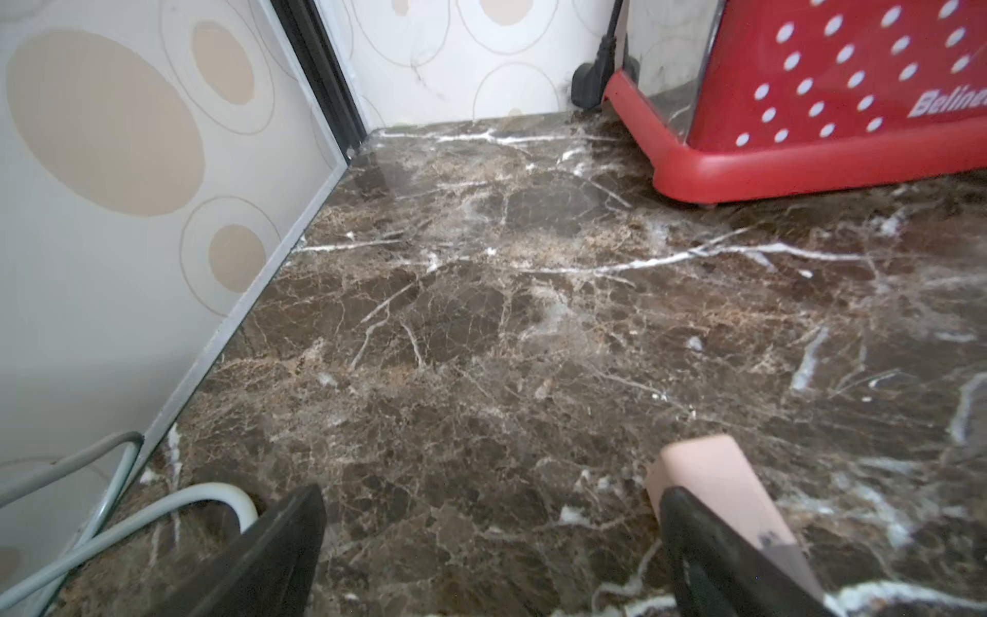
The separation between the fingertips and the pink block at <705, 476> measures 72 millimeters.
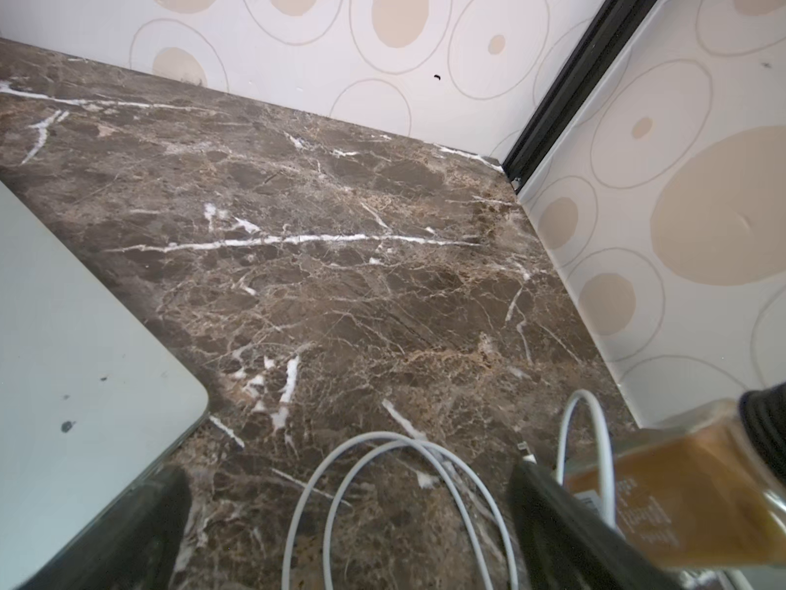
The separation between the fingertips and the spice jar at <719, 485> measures 131 millimeters.
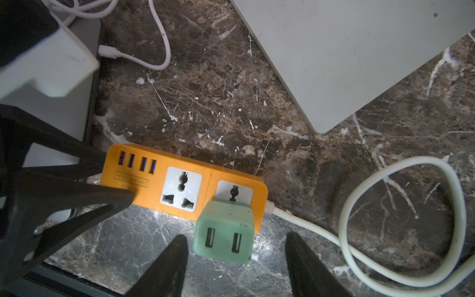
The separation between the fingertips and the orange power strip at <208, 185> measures 70 millimeters.
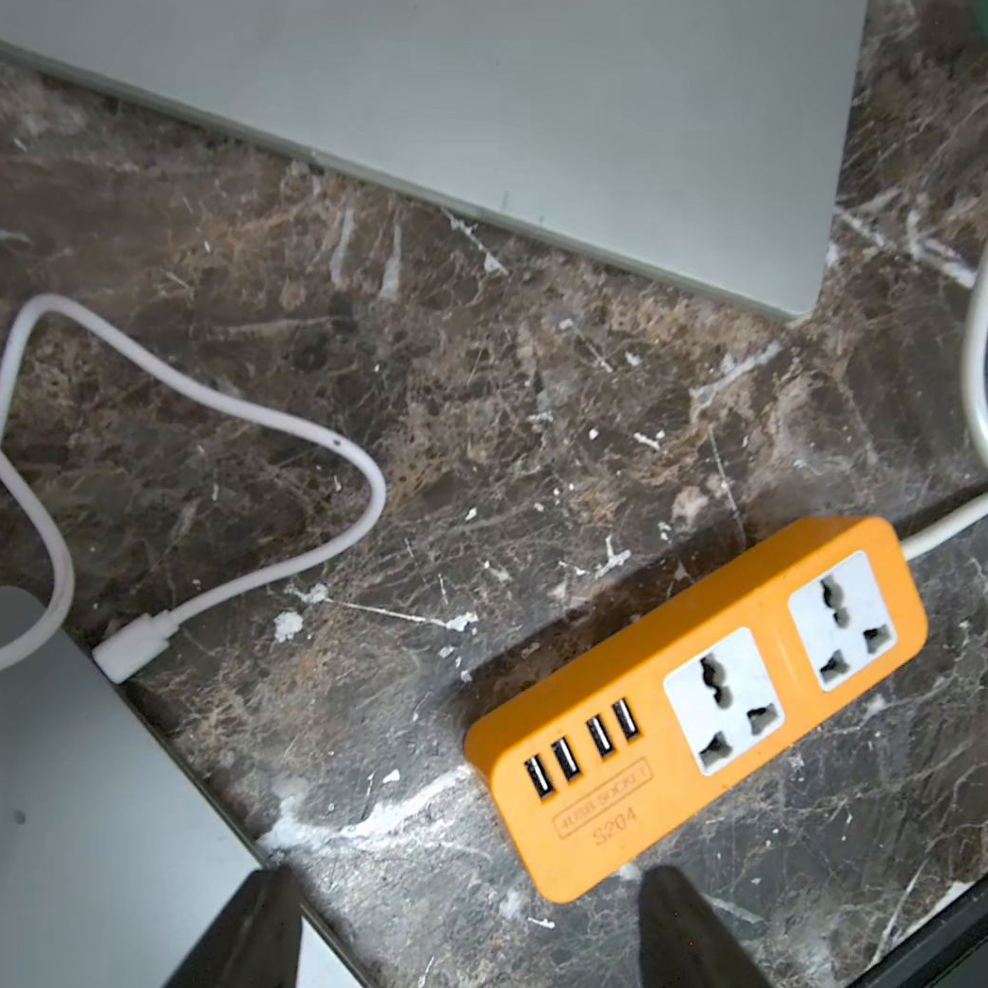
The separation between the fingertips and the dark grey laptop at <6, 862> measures 147 millimeters.
